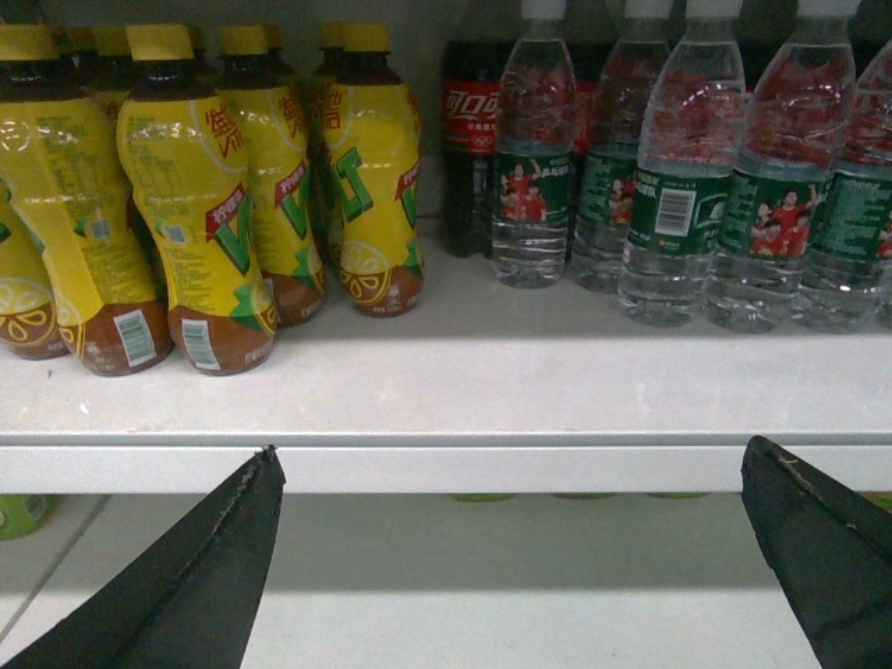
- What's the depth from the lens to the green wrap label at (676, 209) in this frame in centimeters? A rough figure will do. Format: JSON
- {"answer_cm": 38}
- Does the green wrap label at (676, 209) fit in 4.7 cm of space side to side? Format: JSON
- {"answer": false}
